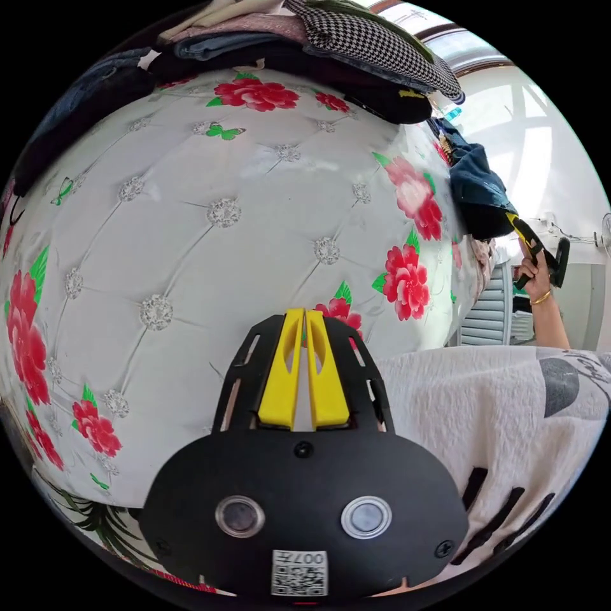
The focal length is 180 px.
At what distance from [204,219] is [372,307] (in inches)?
9.07

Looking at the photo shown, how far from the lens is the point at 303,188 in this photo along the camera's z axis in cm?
19.7

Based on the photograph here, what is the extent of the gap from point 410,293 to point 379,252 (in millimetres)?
92

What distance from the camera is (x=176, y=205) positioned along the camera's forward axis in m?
0.14

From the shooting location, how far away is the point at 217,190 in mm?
155

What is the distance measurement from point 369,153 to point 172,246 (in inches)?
14.15

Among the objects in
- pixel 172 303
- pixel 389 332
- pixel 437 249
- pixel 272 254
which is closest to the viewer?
pixel 172 303

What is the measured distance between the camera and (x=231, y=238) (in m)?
0.17

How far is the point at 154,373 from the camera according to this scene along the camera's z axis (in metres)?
0.13

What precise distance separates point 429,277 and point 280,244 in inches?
11.42

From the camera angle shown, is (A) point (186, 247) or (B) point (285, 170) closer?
(A) point (186, 247)

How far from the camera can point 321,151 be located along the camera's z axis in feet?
0.68

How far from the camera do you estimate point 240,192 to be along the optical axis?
0.545ft

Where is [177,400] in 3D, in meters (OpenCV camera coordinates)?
(-0.132, 0.092, 0.140)

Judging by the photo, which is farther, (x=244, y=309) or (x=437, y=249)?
(x=437, y=249)

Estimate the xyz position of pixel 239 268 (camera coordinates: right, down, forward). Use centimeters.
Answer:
(-6.8, -4.1, 17.0)

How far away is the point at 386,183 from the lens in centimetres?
26.1

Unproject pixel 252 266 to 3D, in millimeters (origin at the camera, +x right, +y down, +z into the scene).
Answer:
(-55, -44, 175)

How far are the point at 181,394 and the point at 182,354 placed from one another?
0.142 ft

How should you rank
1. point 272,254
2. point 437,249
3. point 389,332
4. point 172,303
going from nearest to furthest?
point 172,303 < point 272,254 < point 389,332 < point 437,249

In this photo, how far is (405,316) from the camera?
0.865 ft

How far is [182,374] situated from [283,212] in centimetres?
20.5

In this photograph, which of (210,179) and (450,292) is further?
(450,292)
